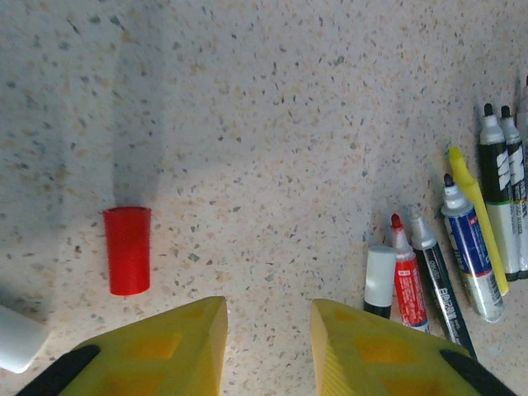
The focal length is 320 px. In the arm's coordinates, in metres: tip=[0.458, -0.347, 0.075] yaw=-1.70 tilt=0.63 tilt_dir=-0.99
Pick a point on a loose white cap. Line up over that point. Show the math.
Loose white cap: pixel (16, 338)
Spot straight below the gripper: (207, 266)
Gap right in the picture ≈ -0.070 m
Gap up in the picture ≈ -0.017 m
Picture right, in the arm's axes = (cos(yaw), sin(yaw)) = (cos(-1.70), sin(-1.70)) = (-0.129, -0.992)
Picture up, in the arm's axes = (-sin(yaw), cos(yaw)) = (0.992, -0.129)
Move = gap right · picture right + gap up · picture up = -0.070 · (-0.129, -0.992) + (-0.017) · (0.992, -0.129) = (-0.008, 0.072) m
Goal = tip + move = (0.458, -0.347) + (-0.008, 0.072) = (0.450, -0.275) m
Length of the move = √((-0.008)² + 0.072²) = 0.072 m
Lined up to begin with (within 0.02 m)? 0.072 ≥ 0.02, so no
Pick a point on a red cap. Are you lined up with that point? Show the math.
Red cap: pixel (127, 250)
Spot straight below the gripper: (207, 266)
Gap right in the picture ≈ -0.034 m
Gap up in the picture ≈ 0.014 m
Picture right, in the arm's axes = (cos(yaw), sin(yaw)) = (cos(-1.70), sin(-1.70)) = (-0.129, -0.992)
Picture up, in the arm's axes = (-sin(yaw), cos(yaw)) = (0.992, -0.129)
Move = gap right · picture right + gap up · picture up = -0.034 · (-0.129, -0.992) + 0.014 · (0.992, -0.129) = (0.018, 0.032) m
Goal = tip + move = (0.458, -0.347) + (0.018, 0.032) = (0.476, -0.315) m
Length of the move = √(0.018² + 0.032²) = 0.037 m
Lined up (within 0.02 m)? 0.037 ≥ 0.02, so no
